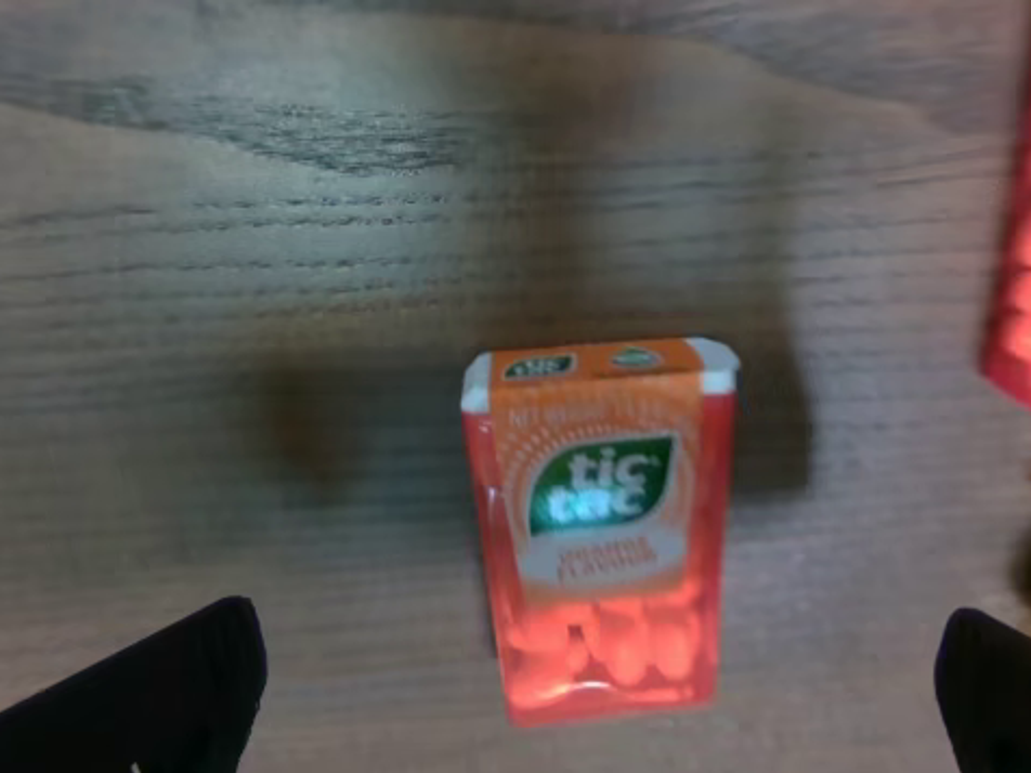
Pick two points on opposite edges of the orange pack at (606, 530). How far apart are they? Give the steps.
Real size ≈ 3.6 cm
Edge pixels: (484, 541), (721, 521)
Apparent size = sqrt((721 - 484)^2 + (541 - 521)^2) = 238 px
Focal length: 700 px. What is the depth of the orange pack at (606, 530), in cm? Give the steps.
Depth = focal length * real size / apparent size = 700 * 3.6 / 238 = 10.6 cm
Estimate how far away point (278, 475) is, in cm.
11.1
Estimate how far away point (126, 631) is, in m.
0.119
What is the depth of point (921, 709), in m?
0.145
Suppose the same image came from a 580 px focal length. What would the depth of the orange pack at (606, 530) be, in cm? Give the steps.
Depth = focal length * real size / apparent size = 580 * 3.6 / 238 = 8.8 cm
